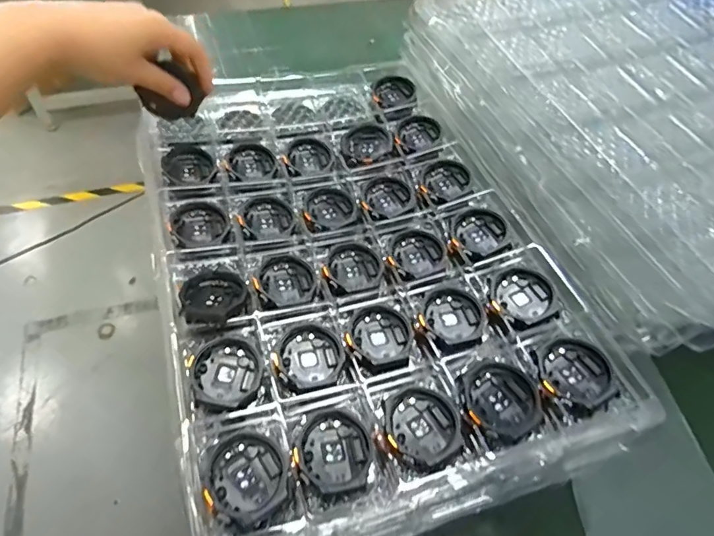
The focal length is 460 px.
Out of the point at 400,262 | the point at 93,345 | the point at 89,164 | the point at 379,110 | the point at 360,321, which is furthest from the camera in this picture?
the point at 89,164

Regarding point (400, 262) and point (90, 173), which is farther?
point (90, 173)

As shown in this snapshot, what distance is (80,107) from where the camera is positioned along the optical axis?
176.0 cm

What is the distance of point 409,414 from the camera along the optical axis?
0.317 meters

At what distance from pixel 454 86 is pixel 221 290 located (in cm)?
34.2

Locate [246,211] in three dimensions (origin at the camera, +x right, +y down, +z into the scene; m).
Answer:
(-0.099, -0.050, 0.410)

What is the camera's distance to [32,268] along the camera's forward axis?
1.365 metres

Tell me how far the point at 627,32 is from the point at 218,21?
0.657 metres

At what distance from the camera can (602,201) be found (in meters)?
0.397

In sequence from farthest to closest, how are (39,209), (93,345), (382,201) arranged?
1. (39,209)
2. (93,345)
3. (382,201)

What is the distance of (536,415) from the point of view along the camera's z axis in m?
0.310

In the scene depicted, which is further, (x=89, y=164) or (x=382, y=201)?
(x=89, y=164)

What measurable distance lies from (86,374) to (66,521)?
0.344 metres

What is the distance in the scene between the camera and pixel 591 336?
35.3 centimetres

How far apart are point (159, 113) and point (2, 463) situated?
1.085 meters

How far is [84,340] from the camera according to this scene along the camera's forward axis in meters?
1.243

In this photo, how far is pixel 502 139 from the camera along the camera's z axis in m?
0.480

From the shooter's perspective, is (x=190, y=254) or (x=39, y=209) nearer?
(x=190, y=254)

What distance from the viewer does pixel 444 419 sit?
31.5 cm

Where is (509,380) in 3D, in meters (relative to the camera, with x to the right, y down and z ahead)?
(0.105, 0.078, 0.329)

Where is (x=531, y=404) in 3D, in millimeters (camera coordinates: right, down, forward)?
(115, 91, 317)

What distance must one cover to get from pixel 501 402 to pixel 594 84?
310 millimetres

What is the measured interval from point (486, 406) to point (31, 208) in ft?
5.666
